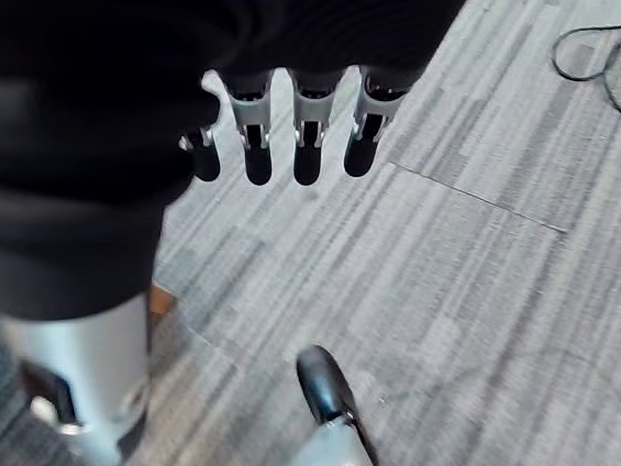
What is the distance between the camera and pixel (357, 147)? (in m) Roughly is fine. It's about 0.18 m away.
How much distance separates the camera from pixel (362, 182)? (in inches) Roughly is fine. About 28 in from the camera.
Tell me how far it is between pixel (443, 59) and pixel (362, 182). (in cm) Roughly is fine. About 35 cm, straight-line.
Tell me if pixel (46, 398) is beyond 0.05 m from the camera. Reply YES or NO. YES.
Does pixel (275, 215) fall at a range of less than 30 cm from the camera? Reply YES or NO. NO.
